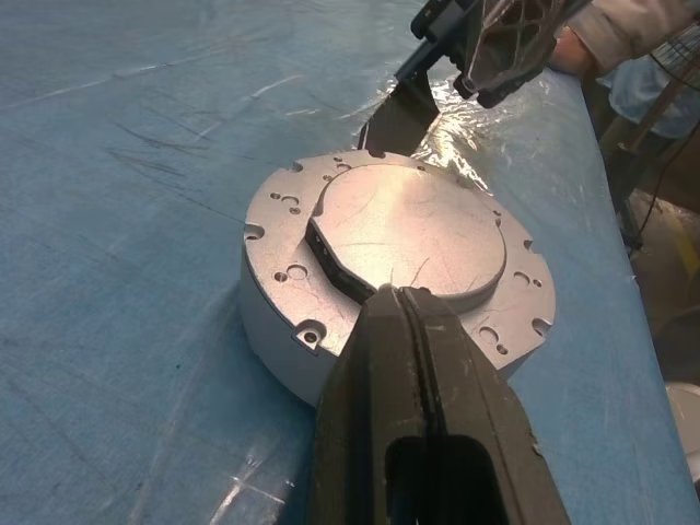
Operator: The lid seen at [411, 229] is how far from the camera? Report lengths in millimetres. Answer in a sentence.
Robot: Looking through the camera, the lid seen at [411, 229] is about 125 millimeters away.
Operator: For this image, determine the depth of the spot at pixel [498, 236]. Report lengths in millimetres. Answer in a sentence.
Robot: The depth of the spot at pixel [498, 236] is 130 millimeters.
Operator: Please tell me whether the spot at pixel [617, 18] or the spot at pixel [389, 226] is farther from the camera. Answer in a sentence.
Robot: Between the spot at pixel [617, 18] and the spot at pixel [389, 226], the greater distance from the camera belongs to the spot at pixel [617, 18].
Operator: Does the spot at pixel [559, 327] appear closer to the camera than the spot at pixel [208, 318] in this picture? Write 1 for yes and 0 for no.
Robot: 0
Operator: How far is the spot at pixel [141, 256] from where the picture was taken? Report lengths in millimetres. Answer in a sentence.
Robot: The spot at pixel [141, 256] has a depth from the camera of 137 millimeters.
